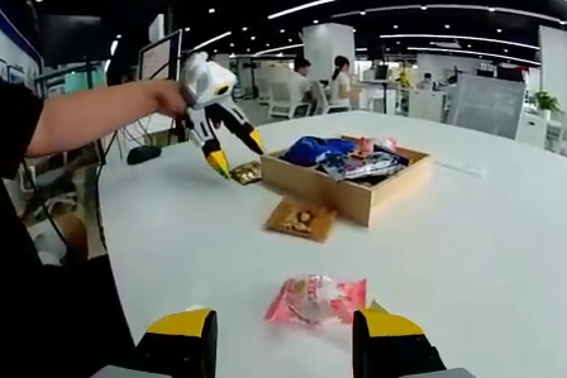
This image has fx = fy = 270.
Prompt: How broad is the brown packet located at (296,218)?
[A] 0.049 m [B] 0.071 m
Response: B

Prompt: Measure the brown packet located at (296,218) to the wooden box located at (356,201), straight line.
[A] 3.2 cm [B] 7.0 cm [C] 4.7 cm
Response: B

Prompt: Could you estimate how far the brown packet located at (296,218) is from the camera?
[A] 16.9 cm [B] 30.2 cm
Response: B

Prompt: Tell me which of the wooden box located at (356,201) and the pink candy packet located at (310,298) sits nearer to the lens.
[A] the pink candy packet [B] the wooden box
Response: A

